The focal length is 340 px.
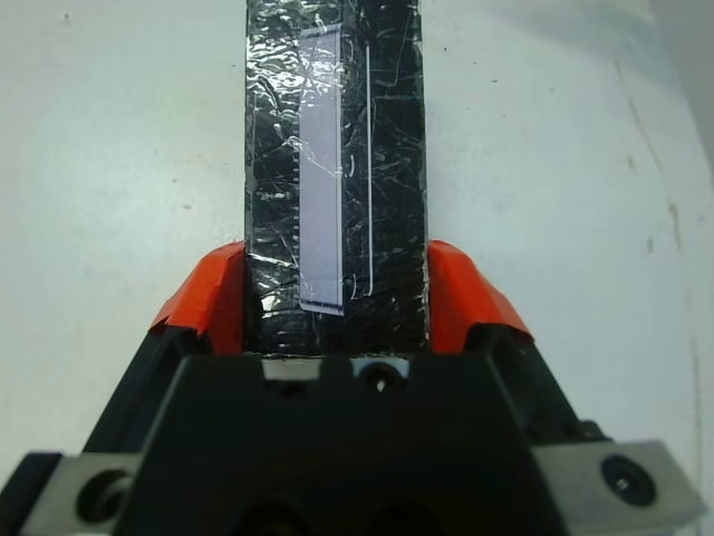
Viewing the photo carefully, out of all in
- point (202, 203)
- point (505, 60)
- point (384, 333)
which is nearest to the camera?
point (384, 333)

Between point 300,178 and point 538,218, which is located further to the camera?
point 538,218

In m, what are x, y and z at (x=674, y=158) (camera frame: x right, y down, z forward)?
(0.205, -0.075, 0.197)

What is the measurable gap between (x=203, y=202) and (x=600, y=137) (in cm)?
21.3

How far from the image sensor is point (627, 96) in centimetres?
19.7

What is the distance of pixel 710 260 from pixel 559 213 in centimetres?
10.8

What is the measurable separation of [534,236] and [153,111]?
0.616ft

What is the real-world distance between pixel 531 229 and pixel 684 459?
0.128m

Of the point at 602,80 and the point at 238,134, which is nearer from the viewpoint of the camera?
the point at 238,134

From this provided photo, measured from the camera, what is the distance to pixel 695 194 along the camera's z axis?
195 millimetres

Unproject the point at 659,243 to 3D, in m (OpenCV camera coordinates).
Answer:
(0.176, -0.020, 0.179)

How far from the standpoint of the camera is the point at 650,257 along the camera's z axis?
17.5cm

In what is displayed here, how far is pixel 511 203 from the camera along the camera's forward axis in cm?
16.3

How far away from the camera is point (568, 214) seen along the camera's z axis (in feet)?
0.551

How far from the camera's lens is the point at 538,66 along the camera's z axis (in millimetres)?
183

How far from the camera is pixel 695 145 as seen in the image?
0.206 metres

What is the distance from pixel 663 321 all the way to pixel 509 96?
13.9 cm

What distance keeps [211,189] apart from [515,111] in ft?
0.522

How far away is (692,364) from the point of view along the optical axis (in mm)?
163

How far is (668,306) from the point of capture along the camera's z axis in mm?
170

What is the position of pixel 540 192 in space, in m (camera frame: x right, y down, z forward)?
(0.102, -0.044, 0.167)

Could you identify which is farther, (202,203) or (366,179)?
(202,203)

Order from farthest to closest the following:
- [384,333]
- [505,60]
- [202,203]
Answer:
1. [505,60]
2. [202,203]
3. [384,333]
